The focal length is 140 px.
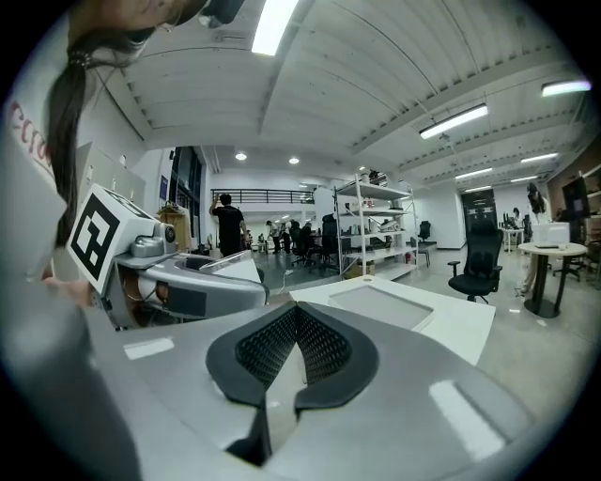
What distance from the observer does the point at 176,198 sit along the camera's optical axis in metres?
2.773

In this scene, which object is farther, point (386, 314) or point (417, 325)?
point (386, 314)

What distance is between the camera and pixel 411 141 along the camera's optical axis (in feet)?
6.417

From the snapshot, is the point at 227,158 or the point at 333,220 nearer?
the point at 333,220

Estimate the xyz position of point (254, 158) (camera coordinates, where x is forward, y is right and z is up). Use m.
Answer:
(5.781, -2.104, 3.609)

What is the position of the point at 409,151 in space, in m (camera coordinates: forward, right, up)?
(2.319, 2.326, 1.845)

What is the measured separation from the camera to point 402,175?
325.4cm

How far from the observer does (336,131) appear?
6.357 feet

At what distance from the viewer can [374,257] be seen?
1.927m

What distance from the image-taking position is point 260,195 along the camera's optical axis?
264.18 inches

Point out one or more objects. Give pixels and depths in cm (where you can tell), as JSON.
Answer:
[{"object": "flat grey rectangular dish", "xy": [381, 302], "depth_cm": 45.7}, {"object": "white table", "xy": [460, 325]}]

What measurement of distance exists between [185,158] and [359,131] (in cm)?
494.3

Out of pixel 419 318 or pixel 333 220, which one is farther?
pixel 333 220

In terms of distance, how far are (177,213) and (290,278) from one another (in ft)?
6.809

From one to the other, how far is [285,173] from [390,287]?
7.602 metres

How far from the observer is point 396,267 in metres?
2.679

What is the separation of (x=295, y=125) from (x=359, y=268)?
228.5 cm

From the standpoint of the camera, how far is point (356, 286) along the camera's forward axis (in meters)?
0.714
